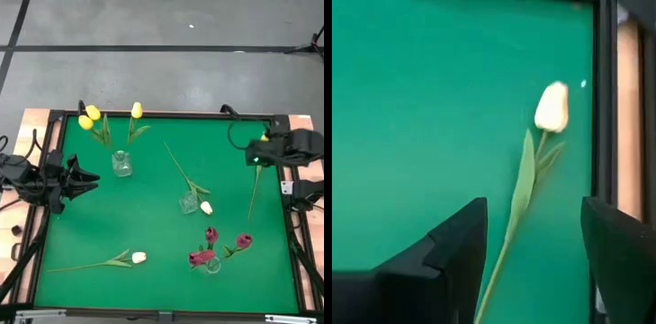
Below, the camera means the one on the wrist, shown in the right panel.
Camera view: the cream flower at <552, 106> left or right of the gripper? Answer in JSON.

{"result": "right"}

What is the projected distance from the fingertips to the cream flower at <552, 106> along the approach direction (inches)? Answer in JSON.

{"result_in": 7.9}

